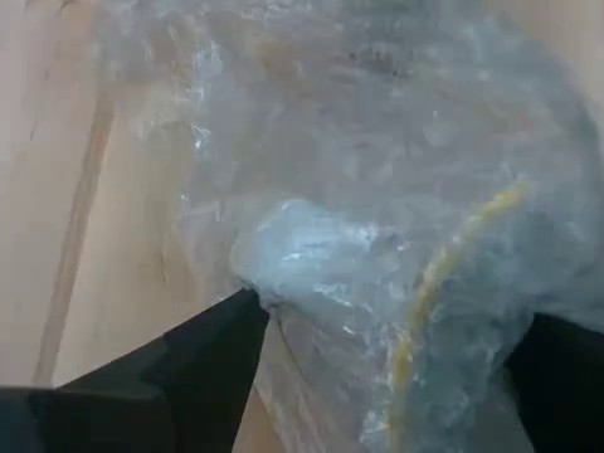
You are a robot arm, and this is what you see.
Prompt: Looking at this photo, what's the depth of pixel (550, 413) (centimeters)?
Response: 7.4

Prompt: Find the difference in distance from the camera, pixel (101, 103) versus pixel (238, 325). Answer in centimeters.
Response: 8.1

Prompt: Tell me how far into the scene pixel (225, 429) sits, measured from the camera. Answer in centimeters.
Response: 8.0

